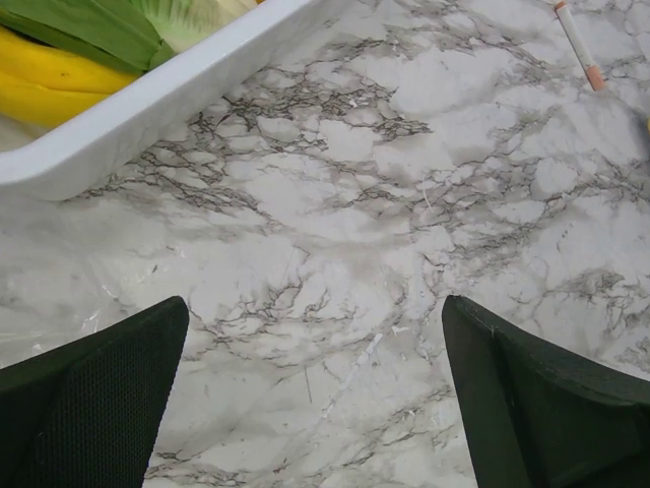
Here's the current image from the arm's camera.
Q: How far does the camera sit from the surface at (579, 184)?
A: 20.7 in
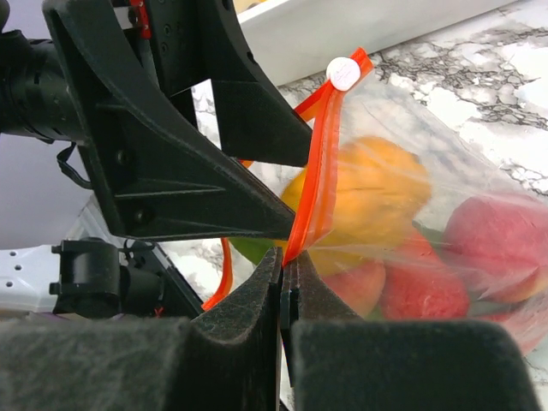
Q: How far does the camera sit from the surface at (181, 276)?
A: 21.2 in
